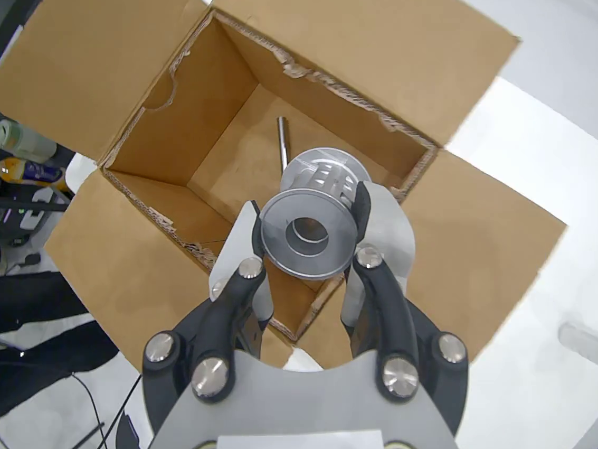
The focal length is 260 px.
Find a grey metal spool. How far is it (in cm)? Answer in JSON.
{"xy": [310, 231], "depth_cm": 12.3}
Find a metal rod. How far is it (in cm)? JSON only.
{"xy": [281, 119], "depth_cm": 40.8}
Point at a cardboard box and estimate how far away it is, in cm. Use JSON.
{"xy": [167, 87], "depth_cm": 31.0}
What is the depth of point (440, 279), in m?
0.219
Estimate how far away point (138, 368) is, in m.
0.247
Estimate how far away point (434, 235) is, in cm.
22.7
